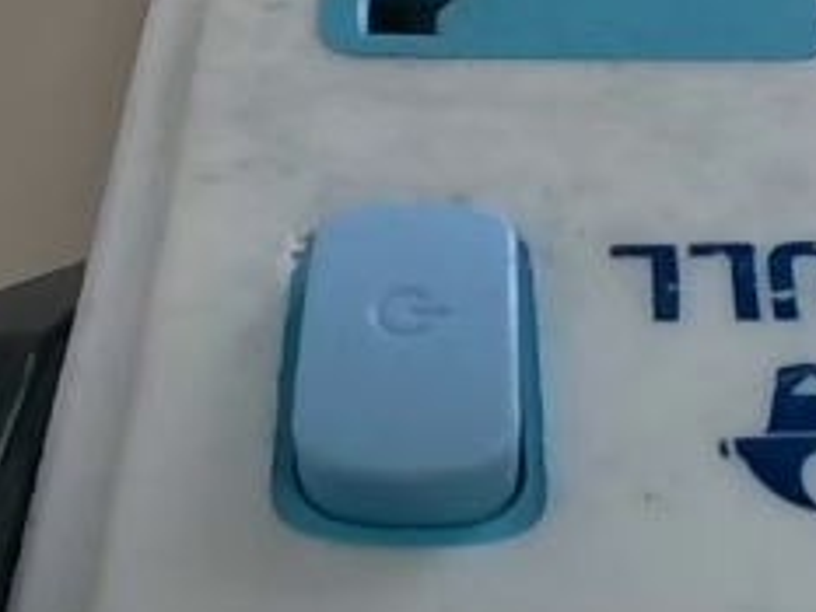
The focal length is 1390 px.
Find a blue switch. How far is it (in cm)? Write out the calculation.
Position in the image: (411, 438)
Opposite edges: (288, 372), (530, 372)
Size in the image = 530 − 288 = 242 px
Physical size ≈ 1.1 cm
Distance = focal length × physical size / size in the image = 1390 × 1.1 / 242 = 6.3 cm
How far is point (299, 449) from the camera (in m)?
0.06
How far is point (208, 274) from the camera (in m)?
0.07
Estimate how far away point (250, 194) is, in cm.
7.8
